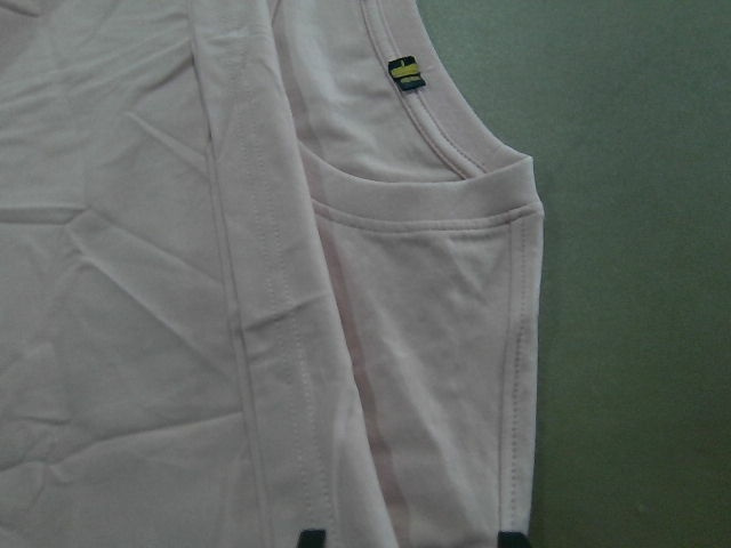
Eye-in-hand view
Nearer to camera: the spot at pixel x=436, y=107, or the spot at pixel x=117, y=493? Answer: the spot at pixel x=117, y=493
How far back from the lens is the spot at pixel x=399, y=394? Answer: ~182 millimetres
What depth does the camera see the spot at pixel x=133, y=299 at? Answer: ~198 millimetres
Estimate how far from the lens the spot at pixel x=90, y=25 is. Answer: ~244 millimetres
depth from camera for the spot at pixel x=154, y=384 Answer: ~187 millimetres
